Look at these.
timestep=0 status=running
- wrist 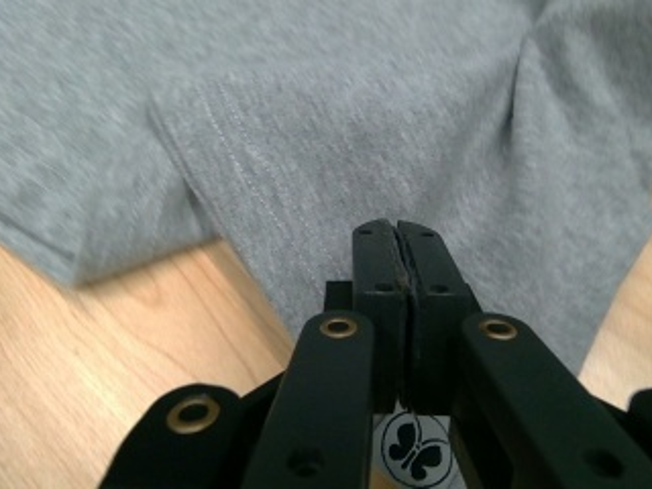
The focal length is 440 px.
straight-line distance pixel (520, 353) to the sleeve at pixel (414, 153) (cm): 8
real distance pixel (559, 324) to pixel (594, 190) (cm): 5
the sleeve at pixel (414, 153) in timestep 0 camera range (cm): 14
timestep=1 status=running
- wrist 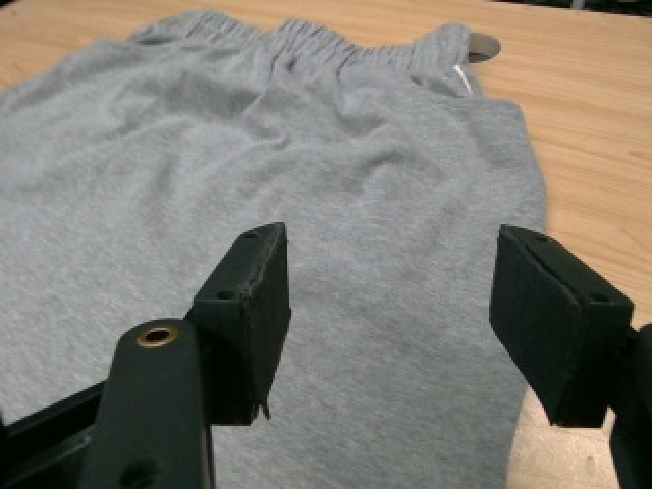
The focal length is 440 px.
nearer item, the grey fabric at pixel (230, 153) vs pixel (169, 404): pixel (169, 404)
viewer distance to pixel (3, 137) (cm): 34
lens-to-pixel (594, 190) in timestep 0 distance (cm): 14
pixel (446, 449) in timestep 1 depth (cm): 16
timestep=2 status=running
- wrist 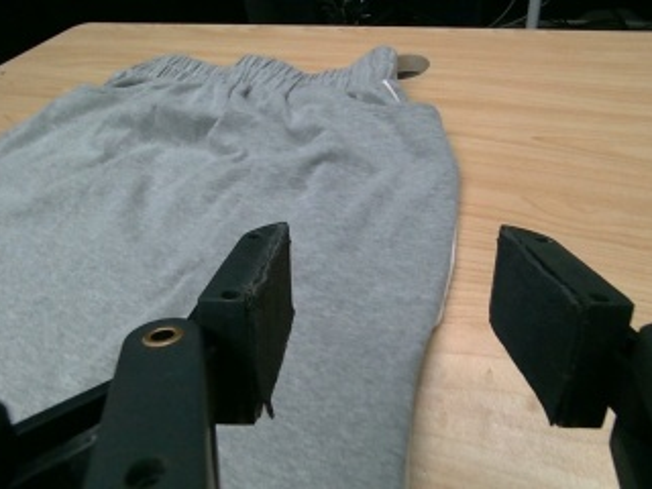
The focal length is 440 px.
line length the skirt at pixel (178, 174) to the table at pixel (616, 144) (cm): 30
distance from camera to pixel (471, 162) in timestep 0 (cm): 15
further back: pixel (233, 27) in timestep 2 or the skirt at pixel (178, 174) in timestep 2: pixel (233, 27) in timestep 2
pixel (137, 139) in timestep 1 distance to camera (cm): 31
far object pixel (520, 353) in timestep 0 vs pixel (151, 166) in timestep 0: pixel (151, 166) in timestep 0
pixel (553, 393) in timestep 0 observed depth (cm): 6
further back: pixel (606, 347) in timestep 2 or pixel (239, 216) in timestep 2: pixel (239, 216) in timestep 2
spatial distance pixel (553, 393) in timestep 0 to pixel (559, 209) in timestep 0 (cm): 9
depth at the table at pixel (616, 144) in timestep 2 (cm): 27
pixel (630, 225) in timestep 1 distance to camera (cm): 21
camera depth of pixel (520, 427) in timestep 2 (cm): 17
